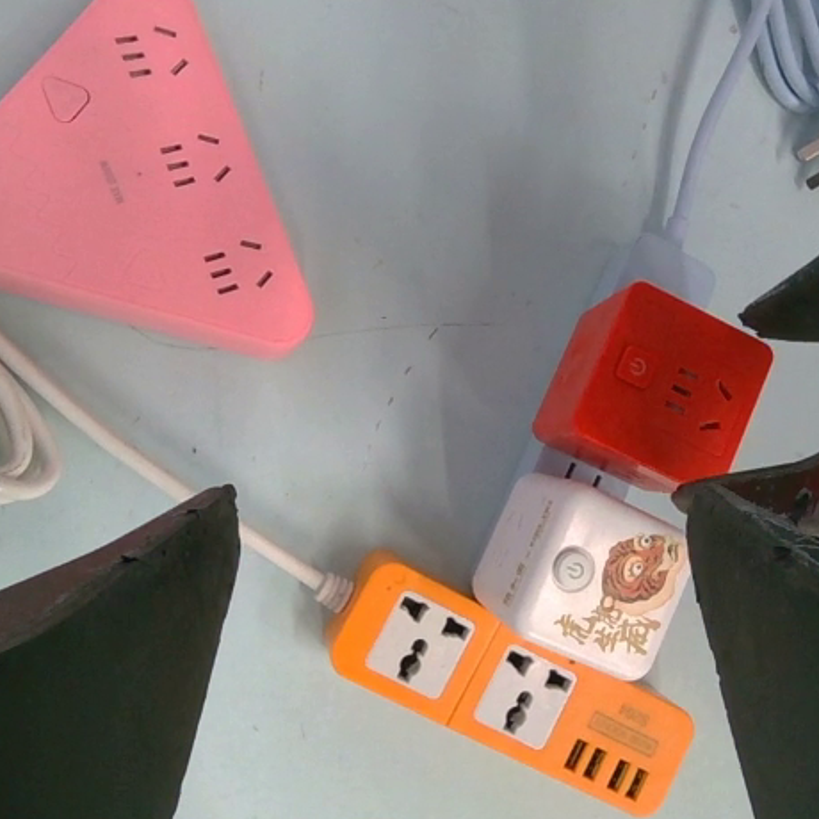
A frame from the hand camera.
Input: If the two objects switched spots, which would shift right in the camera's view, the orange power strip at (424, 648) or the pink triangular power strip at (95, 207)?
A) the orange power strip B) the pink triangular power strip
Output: B
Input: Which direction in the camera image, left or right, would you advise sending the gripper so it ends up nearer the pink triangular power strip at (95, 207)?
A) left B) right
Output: A
